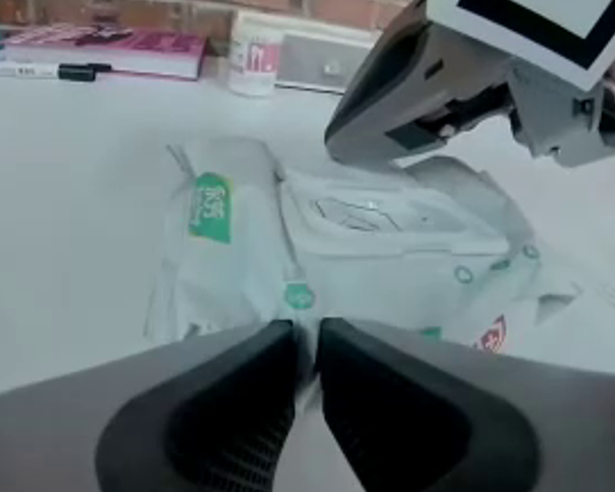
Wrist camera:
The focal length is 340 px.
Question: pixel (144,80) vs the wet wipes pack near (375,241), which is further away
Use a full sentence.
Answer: Given pixel (144,80) and the wet wipes pack near (375,241), the farther one from the lens is pixel (144,80).

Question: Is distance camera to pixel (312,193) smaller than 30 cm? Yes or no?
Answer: yes

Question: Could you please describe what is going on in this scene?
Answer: A gripper with dark fingertips is reaching towards a soft, pale package with green markings on a white surface, while another robotic gripper hovers above it. Behind them are a pink-covered book, a marker and a small white container with pink lettering. A brick wall is visible at the back.

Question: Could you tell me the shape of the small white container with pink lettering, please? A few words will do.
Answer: Roughly cylindrical

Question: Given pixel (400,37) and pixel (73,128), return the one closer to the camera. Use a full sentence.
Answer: From the camera's viewpoint, the closer of pixel (400,37) and pixel (73,128) is pixel (400,37).

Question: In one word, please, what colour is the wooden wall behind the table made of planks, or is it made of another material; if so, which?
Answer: Brick

